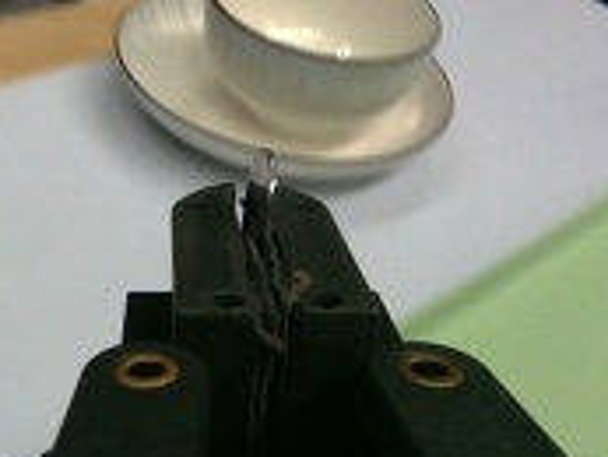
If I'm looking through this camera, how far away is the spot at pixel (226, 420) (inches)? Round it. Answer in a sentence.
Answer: Looking through the camera, the spot at pixel (226, 420) is about 3 inches away.
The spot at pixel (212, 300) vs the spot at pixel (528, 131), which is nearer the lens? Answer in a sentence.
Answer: Between the spot at pixel (212, 300) and the spot at pixel (528, 131), the one closer to the camera is the spot at pixel (212, 300).
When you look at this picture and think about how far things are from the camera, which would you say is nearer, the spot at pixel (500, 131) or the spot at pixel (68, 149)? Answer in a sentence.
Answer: Between the spot at pixel (500, 131) and the spot at pixel (68, 149), the lens is nearest to the spot at pixel (68, 149).
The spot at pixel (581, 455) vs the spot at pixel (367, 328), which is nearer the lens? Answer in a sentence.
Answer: In this photo, of the spot at pixel (581, 455) and the spot at pixel (367, 328), the one closer to the camera is the spot at pixel (367, 328).
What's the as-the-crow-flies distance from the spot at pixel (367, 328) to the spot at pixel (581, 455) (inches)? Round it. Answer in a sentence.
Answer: The vector from the spot at pixel (367, 328) to the spot at pixel (581, 455) has a length of 10 inches.
